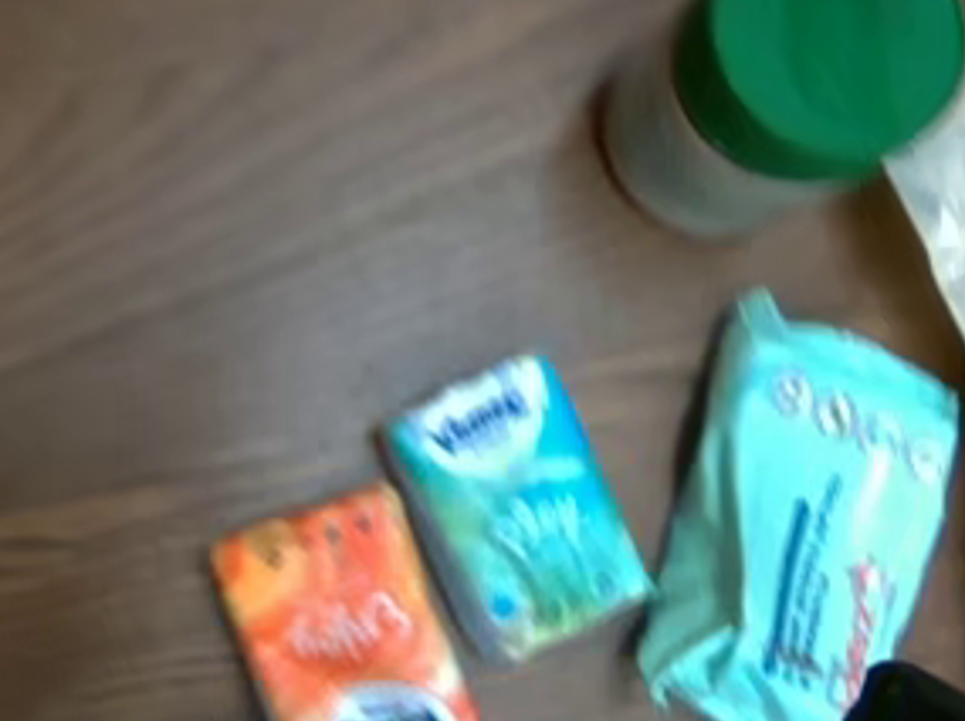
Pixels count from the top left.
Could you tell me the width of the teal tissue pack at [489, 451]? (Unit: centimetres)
5.2
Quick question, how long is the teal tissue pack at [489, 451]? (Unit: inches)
2.8
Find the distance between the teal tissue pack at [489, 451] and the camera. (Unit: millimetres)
298
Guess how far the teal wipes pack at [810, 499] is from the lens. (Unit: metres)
0.309
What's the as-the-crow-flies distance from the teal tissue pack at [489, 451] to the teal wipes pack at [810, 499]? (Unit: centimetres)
9.5
